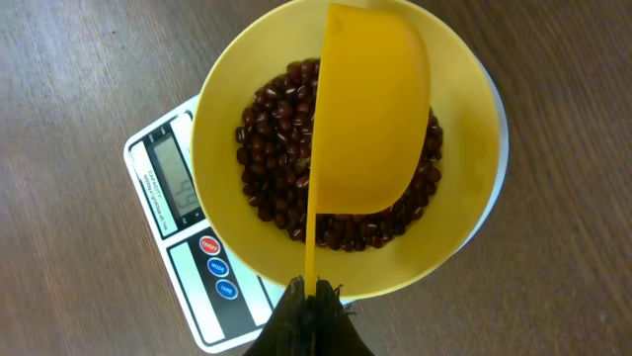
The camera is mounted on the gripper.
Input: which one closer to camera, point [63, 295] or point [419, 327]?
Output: Point [419, 327]
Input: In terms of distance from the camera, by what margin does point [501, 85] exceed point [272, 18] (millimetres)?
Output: About 61 millimetres
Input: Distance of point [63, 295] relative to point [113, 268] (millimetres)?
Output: About 47 millimetres
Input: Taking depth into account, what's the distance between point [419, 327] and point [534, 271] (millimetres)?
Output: About 75 millimetres
